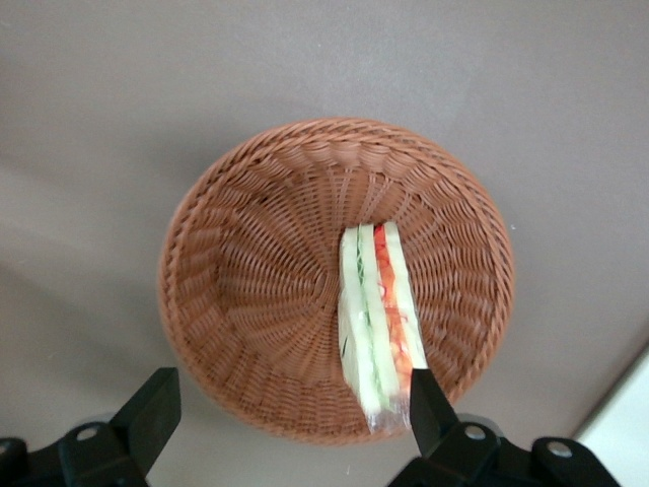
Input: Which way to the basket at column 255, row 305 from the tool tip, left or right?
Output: left
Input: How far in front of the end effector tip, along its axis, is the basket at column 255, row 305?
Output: about 20.5 centimeters
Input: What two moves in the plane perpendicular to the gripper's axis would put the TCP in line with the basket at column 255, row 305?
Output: left by 5.5 centimeters, down by 3.6 centimeters
